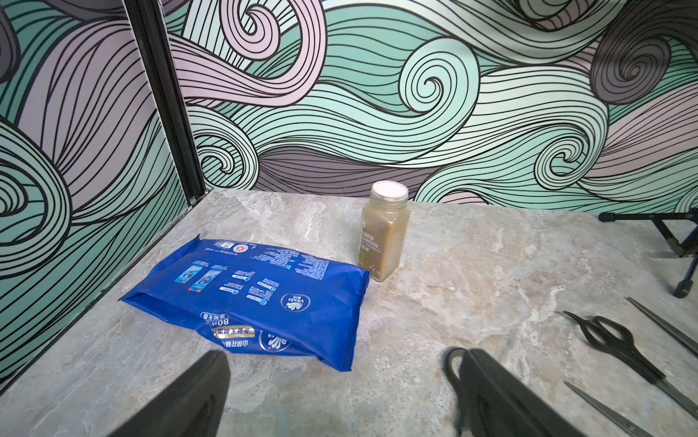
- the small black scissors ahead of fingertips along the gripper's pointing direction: 4.2 inches
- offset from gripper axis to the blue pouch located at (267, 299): left by 2.8 inches, then down by 3.0 inches
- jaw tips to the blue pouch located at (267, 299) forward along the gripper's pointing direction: 4.4 inches
